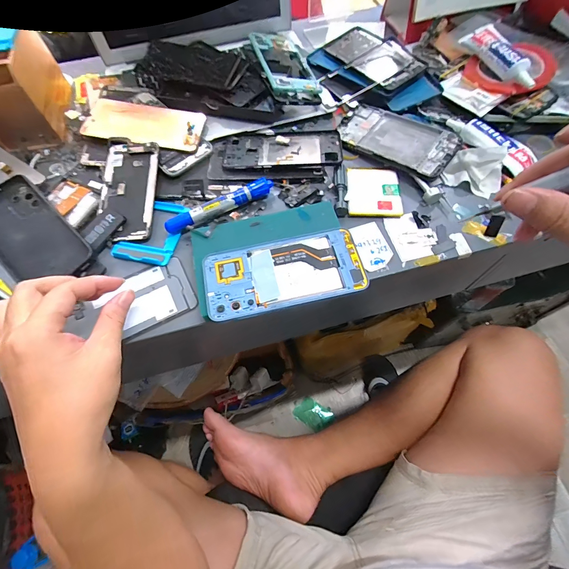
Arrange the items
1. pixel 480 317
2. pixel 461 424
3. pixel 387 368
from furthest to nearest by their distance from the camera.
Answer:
pixel 387 368
pixel 480 317
pixel 461 424

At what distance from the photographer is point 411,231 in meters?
0.353

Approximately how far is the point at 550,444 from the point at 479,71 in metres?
0.531

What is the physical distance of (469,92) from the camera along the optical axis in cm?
41.6

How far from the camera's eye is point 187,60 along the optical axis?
0.453m

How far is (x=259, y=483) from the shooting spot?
1.681 feet

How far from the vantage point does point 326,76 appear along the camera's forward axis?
46.0 cm

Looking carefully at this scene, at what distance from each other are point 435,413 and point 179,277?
17.10 inches

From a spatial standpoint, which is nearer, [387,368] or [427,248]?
[427,248]

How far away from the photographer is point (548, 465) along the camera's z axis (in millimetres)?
405

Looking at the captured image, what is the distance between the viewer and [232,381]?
795mm

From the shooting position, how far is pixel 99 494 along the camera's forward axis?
0.762 ft

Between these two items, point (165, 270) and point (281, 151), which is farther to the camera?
point (281, 151)

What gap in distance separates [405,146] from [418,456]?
46.6 centimetres

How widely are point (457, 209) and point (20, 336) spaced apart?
1.437 feet

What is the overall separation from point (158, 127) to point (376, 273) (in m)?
0.348

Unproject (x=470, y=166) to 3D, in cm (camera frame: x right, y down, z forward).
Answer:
(23.2, -14.8, 37.8)

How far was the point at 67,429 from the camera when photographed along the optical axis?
8.46 inches

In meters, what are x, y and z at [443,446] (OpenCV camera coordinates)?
(0.244, 0.248, 0.464)

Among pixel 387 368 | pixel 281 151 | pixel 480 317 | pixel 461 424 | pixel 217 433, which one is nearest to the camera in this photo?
pixel 281 151

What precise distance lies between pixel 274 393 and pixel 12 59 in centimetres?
74.5

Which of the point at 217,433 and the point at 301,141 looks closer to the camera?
the point at 301,141

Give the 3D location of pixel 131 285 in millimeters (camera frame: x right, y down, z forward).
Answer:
(-168, 1, 330)
